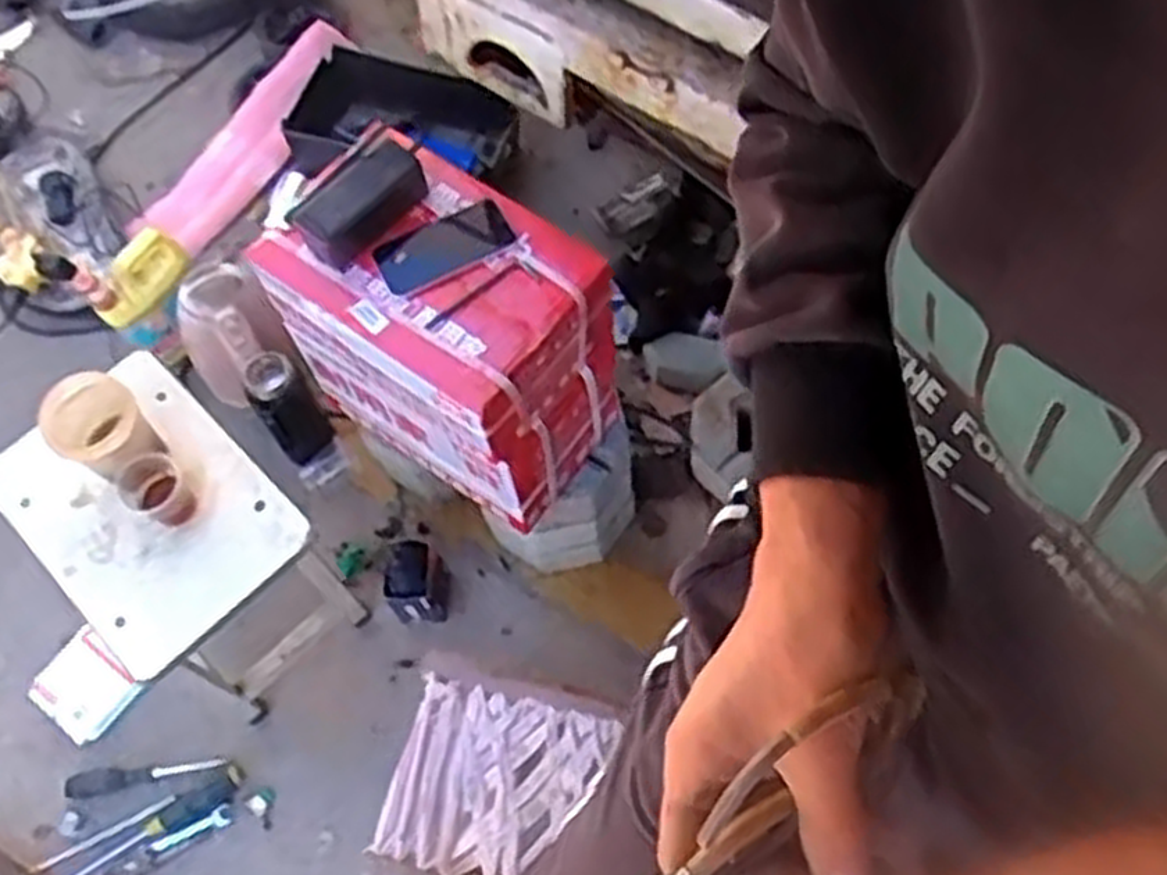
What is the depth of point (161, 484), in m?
1.12
